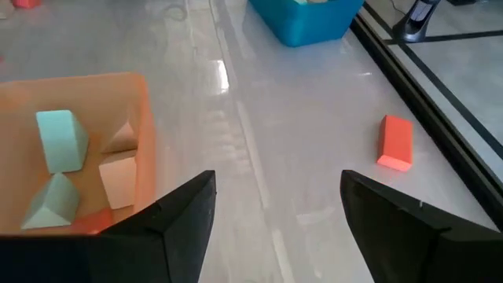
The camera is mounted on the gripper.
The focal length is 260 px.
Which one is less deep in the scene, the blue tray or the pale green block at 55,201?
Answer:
the pale green block
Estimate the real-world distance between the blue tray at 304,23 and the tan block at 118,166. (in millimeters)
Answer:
about 292 millimetres
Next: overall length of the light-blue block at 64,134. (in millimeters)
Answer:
about 58 millimetres
